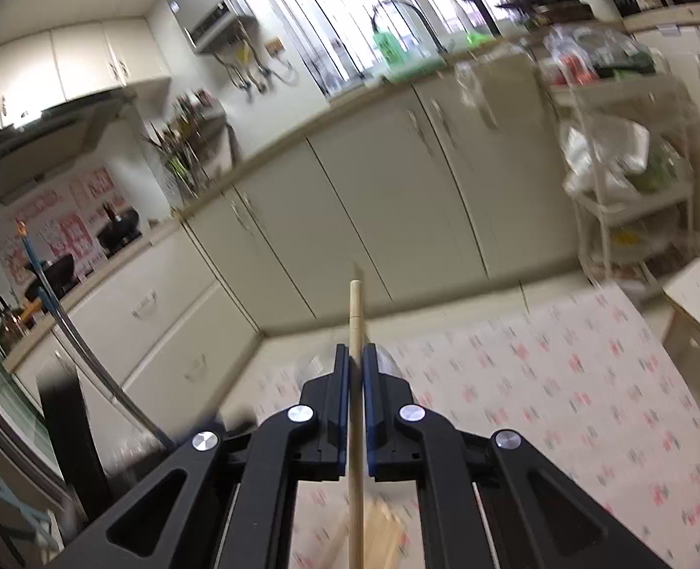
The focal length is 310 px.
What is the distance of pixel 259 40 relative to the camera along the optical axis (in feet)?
3.915

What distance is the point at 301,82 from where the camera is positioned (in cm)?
130.3

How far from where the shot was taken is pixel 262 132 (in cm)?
150.6

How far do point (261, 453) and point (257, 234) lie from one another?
47.79 inches

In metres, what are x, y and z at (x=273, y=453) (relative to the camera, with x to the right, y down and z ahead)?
(-0.018, 0.039, 0.062)

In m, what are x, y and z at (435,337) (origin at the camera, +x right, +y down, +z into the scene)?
(0.108, 0.066, 0.371)

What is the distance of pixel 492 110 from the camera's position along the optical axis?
0.611 m

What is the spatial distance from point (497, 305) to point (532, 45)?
84.6 centimetres

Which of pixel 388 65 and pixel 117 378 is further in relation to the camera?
pixel 388 65

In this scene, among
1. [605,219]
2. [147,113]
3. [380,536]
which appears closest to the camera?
[380,536]

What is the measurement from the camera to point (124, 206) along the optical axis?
1.493 meters

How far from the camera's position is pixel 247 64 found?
126.3cm

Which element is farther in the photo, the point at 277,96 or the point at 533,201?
the point at 277,96

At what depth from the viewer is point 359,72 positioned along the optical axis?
1.264 metres

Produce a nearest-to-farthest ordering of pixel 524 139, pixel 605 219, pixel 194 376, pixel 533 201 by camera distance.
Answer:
1. pixel 605 219
2. pixel 524 139
3. pixel 533 201
4. pixel 194 376

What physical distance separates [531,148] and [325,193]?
68.0cm

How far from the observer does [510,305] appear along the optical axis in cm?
93.1

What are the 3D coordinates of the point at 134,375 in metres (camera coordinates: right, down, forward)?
(-0.823, 0.349, 0.922)

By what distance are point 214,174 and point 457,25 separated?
5.050ft

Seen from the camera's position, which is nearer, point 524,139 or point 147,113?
point 524,139

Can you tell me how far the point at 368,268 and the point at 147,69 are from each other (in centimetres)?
186.0

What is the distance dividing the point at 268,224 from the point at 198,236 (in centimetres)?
43.0

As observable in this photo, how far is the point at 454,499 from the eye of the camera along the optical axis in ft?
0.156
